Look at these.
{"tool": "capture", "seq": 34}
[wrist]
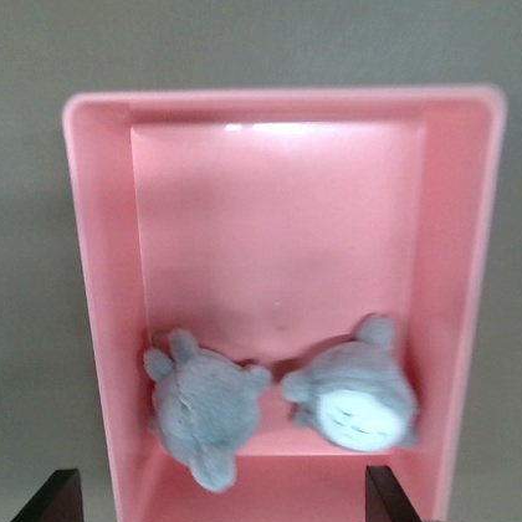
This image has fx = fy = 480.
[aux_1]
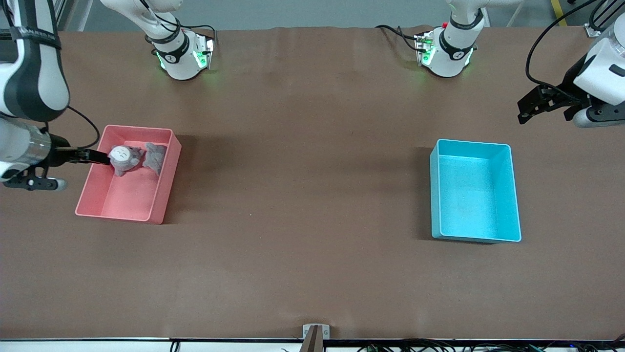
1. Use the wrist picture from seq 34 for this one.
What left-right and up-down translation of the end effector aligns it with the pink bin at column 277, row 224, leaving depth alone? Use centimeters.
right by 3.0 cm, up by 9.3 cm
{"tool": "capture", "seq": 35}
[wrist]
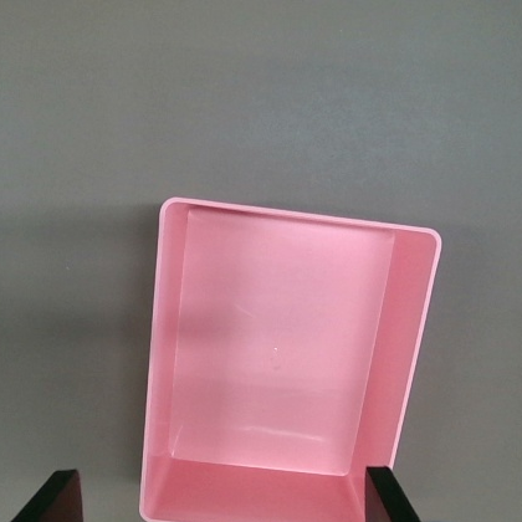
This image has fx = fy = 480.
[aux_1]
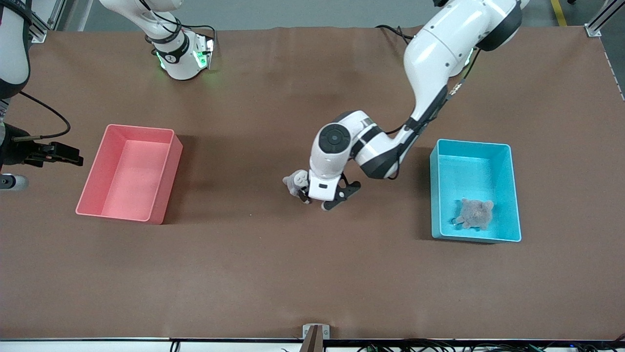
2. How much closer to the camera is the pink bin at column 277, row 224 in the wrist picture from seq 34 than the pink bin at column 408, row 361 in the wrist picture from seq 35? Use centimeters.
6.6 cm
